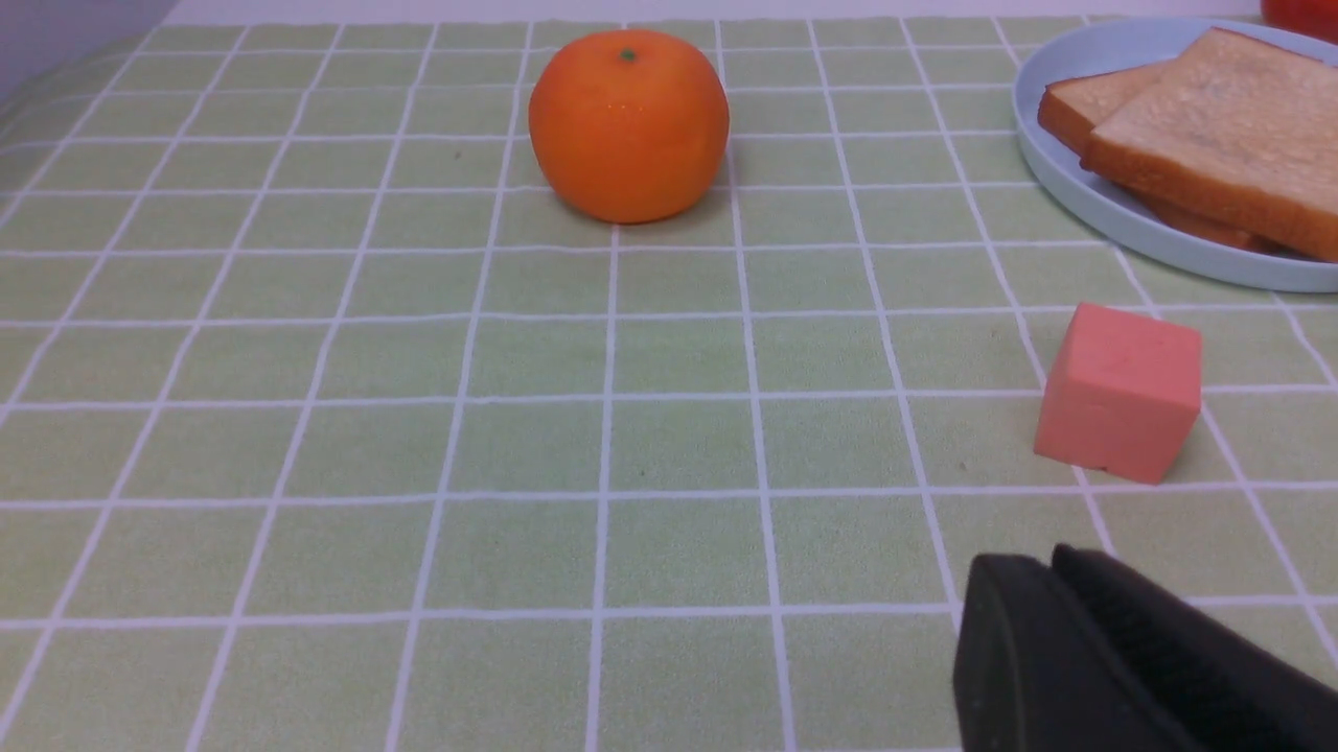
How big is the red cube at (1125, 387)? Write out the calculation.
Real size ≈ 4.7 cm
Endpoints: (1104, 471), (1144, 316)
Size in the image = √((1144 − 1104)² + (471 − 316)²) = 160 px
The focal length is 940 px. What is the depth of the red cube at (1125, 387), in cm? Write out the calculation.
Distance = focal length × real size / size in the image = 940 × 4.7 / 160 = 27.6 cm
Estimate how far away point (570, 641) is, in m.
0.242
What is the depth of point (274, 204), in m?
0.372
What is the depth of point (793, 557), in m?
0.260
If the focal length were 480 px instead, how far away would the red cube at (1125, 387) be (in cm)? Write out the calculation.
Distance = focal length × real size / size in the image = 480 × 4.7 / 160 = 14.1 cm
